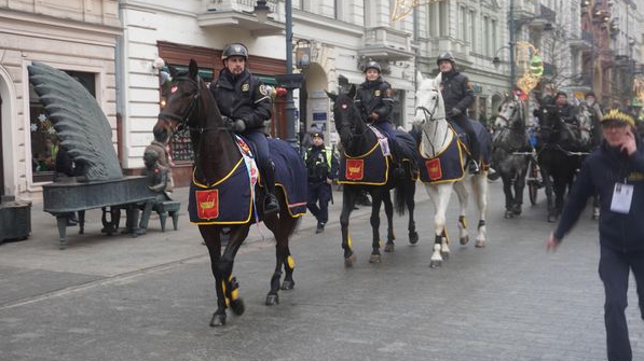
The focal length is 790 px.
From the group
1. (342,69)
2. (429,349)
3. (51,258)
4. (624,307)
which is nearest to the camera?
(624,307)

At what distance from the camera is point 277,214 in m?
8.27

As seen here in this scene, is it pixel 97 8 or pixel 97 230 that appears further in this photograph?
pixel 97 8

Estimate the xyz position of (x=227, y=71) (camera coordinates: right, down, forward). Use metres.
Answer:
(-0.92, -1.06, 7.70)

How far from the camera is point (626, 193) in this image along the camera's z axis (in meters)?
5.17

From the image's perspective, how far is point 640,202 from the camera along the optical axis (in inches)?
204

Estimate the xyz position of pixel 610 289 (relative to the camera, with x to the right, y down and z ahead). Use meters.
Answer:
(1.89, 0.71, 5.19)

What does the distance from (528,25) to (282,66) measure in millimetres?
29169

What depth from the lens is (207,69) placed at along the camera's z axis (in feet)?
79.1

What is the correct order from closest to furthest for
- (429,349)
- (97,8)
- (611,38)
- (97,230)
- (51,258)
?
(429,349)
(51,258)
(97,230)
(97,8)
(611,38)

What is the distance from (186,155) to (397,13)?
24.9 feet

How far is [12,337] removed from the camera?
6668mm

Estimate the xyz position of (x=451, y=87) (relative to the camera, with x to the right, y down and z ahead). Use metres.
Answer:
(1.83, -1.31, 11.21)

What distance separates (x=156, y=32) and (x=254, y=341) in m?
17.1

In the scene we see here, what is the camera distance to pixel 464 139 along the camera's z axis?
11.0 metres

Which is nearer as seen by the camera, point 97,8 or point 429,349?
point 429,349

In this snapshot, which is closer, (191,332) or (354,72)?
(191,332)

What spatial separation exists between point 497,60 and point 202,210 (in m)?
35.8

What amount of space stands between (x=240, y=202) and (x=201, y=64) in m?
17.5

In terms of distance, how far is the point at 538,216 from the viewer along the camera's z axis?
50.5 ft

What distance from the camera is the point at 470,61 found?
43.4 m

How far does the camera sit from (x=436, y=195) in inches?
412

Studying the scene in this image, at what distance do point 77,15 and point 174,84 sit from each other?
46.3 ft
